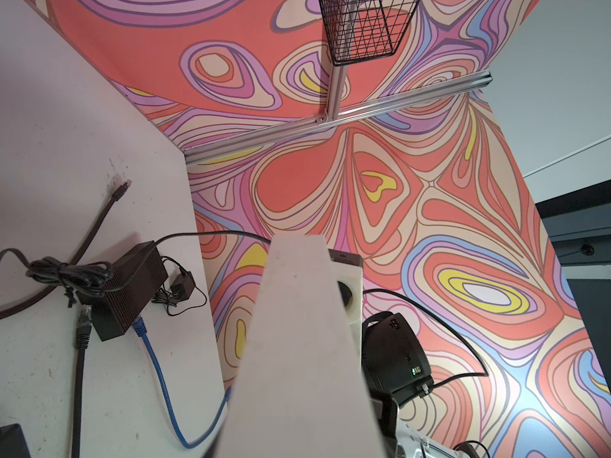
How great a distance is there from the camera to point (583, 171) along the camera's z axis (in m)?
1.71

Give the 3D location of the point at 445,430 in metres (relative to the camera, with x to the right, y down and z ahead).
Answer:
(0.354, 0.478, 0.678)

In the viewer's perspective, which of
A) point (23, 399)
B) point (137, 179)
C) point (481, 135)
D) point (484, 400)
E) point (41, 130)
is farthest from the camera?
point (481, 135)

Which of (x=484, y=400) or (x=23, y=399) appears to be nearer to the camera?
(x=23, y=399)

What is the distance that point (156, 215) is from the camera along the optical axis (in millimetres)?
493

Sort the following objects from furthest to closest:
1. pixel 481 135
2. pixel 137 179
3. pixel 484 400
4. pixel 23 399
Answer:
pixel 481 135 > pixel 484 400 > pixel 137 179 > pixel 23 399

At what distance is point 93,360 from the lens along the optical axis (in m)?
0.29

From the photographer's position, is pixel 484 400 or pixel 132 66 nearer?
pixel 132 66

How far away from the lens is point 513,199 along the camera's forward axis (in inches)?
29.68

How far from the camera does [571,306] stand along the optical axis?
71.1 centimetres

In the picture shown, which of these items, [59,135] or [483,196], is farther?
[483,196]

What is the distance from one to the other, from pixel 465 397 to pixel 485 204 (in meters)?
0.48

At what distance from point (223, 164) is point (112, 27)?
412 mm

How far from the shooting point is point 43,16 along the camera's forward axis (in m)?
0.34

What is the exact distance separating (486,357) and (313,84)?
79.9 cm

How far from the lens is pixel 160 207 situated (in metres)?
0.52

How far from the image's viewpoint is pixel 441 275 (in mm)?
724

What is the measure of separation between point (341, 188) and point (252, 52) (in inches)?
15.69

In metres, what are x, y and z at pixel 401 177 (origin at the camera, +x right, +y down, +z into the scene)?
(0.281, -0.142, 0.772)

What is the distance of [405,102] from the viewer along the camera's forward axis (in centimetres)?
80.0

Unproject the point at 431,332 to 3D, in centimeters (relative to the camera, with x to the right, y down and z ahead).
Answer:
(33.1, 25.7, 70.4)

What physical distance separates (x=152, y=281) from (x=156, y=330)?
0.09 meters

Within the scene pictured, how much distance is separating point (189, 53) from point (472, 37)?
690mm
